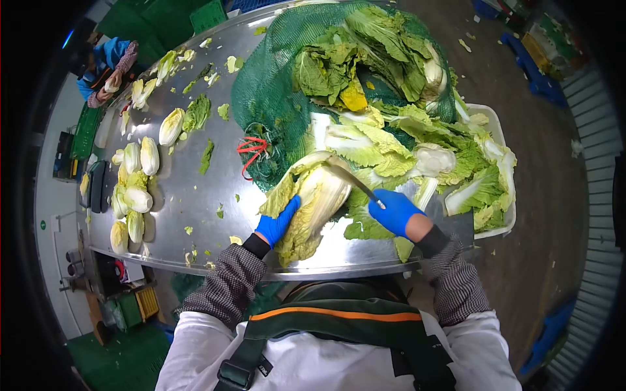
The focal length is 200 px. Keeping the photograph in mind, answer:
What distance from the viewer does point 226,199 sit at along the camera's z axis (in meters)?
0.525

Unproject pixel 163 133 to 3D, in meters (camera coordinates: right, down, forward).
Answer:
(-0.583, -0.249, 0.508)

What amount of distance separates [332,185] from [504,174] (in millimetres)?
759

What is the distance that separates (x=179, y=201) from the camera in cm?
54.6

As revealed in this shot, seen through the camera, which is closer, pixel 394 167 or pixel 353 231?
pixel 394 167

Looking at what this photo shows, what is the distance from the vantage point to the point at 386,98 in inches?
18.33

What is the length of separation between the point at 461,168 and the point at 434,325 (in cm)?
36.4

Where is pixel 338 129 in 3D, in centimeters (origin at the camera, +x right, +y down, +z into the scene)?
(3.2, -17.9, 46.5)

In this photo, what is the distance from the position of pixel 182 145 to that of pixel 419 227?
2.526 feet

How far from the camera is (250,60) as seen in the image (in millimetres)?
379

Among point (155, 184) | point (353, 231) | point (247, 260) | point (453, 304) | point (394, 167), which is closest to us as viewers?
point (453, 304)

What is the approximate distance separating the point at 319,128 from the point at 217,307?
475 millimetres

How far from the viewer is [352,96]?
43.0 cm

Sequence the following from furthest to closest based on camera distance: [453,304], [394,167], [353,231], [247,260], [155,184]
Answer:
[155,184] > [353,231] > [394,167] > [247,260] > [453,304]

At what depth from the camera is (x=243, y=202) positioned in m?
0.520

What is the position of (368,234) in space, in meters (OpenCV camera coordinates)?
(0.104, 0.076, 0.478)

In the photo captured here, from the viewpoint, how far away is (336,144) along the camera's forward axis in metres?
0.481

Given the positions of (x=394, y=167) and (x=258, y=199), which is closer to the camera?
(x=394, y=167)

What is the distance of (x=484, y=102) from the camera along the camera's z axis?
0.974 meters

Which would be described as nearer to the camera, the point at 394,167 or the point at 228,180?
the point at 394,167

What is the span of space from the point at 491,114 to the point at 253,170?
964 mm

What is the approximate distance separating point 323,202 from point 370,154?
16.9 centimetres

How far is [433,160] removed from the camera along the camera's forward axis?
1.381 feet
